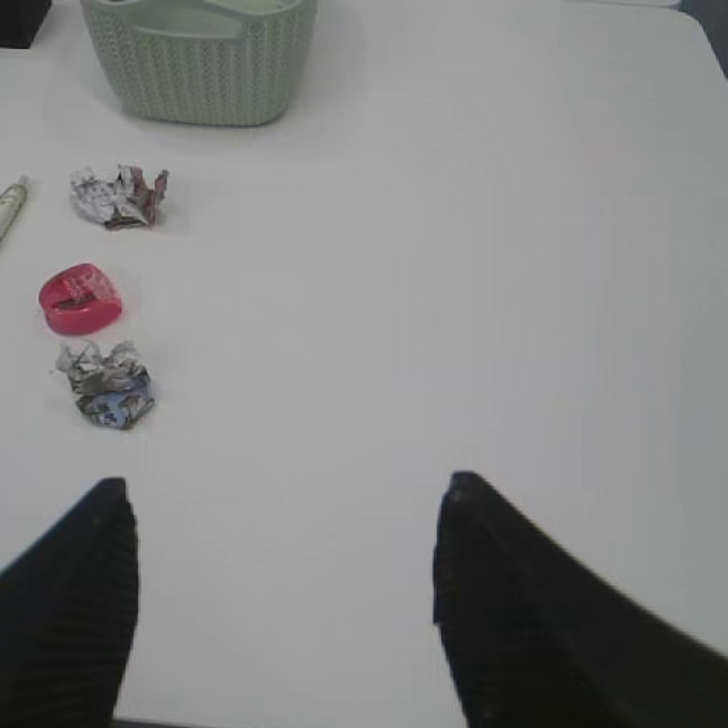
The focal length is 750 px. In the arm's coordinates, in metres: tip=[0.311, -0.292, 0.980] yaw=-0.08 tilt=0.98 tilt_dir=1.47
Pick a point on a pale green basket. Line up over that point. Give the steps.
Pale green basket: pixel (204, 62)
Going straight down, the gripper lands at: (262, 686)
Error right in the picture ≈ -0.036 m
Error up in the picture ≈ 0.360 m
Picture right, in the arm's axes = (cos(yaw), sin(yaw)) = (cos(-0.08), sin(-0.08)) = (0.997, -0.080)
Picture up, in the arm's axes = (-sin(yaw), cos(yaw)) = (0.080, 0.997)
Move = error right · picture right + error up · picture up = -0.036 · (0.997, -0.080) + 0.360 · (0.080, 0.997) = (-0.007, 0.362) m
Target = tip + move = (0.311, -0.292) + (-0.007, 0.362) = (0.304, 0.070) m
Distance to move = √((-0.007)² + 0.362²) = 0.362 m
Lined up before the move (within 0.02 m)? 0.362 ≥ 0.02, so no
